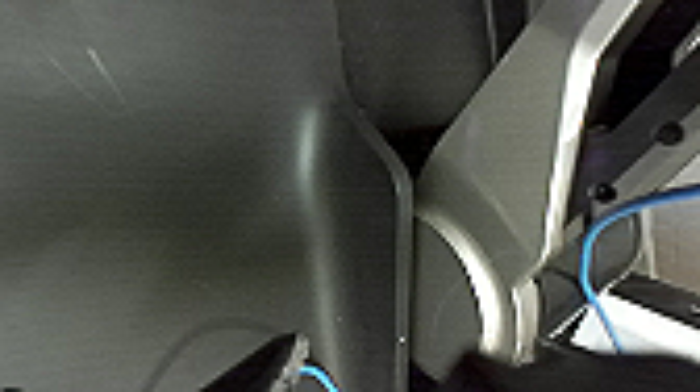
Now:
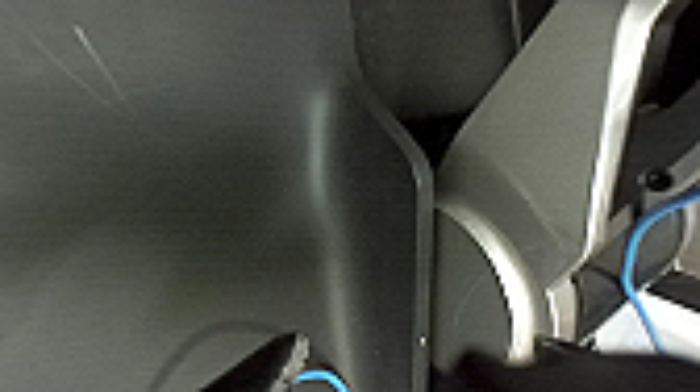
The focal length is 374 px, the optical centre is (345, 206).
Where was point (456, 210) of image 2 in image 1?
[434, 219]
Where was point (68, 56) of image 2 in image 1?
[80, 73]
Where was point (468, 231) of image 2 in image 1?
[445, 238]
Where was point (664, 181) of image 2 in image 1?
[610, 193]
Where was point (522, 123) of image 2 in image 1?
[491, 139]
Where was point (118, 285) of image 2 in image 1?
[120, 284]
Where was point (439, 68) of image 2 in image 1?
[421, 84]
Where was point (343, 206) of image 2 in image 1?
[330, 212]
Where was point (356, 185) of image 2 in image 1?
[342, 193]
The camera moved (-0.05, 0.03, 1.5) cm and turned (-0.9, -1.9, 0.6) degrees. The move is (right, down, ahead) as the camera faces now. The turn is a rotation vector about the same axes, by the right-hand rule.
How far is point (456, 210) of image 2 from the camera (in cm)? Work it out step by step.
Match in image 1: (434, 219)
Lens distortion: small
Corrected for the turn = (434, 219) rotated by (0.9, 1.9, -0.6) degrees = (447, 212)
Disparity in x = 447 - 456 = -9 px, too small to triangulate
Depth ≈ 17.7 cm
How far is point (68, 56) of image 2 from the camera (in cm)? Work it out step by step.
Match in image 1: (80, 73)
Lens distortion: small
Corrected for the turn = (80, 73) rotated by (0.9, 1.9, -0.6) degrees = (95, 72)
Disparity in x = 95 - 68 = 27 px
Pixels from centre = 95 - 345 = -250 px
Depth = (focal length · move right - pixels from centre · move ahead) / disparity = (374 · (-0.05) - (-250) · 1.5) / 27 = (-18.7 - (-375)) / 27 = 356.3 / 27 = 13.2 cm
